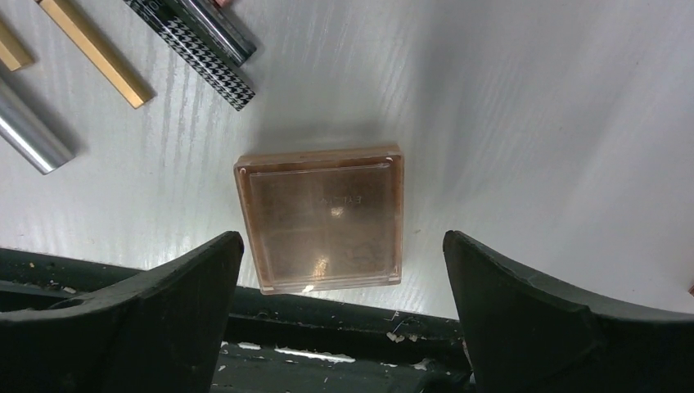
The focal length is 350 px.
<question>Please give distance of the spot at x=614, y=231 from the brown square compact at x=322, y=216. Measure in m. Roughly is fine.</question>
<answer>0.15 meters</answer>
<question>closest to cam between the spot at x=614, y=231 and the spot at x=642, y=118?</question>
<answer>The spot at x=642, y=118</answer>
<question>Report the point-to-point distance between the spot at x=642, y=118 and the spot at x=184, y=224. Measure in m. Roughly is fine.</question>
<answer>0.20 meters</answer>
<question>Depth of the spot at x=311, y=264 from the viewer in m? Roughly is fine.</question>
<answer>0.16 meters</answer>
<question>What's the z-distance of the brown square compact at x=322, y=216 from the camera in m? Roughly is fine.</question>
<answer>0.15 meters</answer>
<question>How far is the spot at x=184, y=224 from where the picture was taken in m? Roughly is fine.</question>
<answer>0.16 meters</answer>
<question>Depth of the spot at x=297, y=286 from the viewer in m? Roughly is fine.</question>
<answer>0.17 meters</answer>
<question>Depth estimate for the spot at x=239, y=201, please. Measure in m. Roughly is fine.</question>
<answer>0.16 meters</answer>
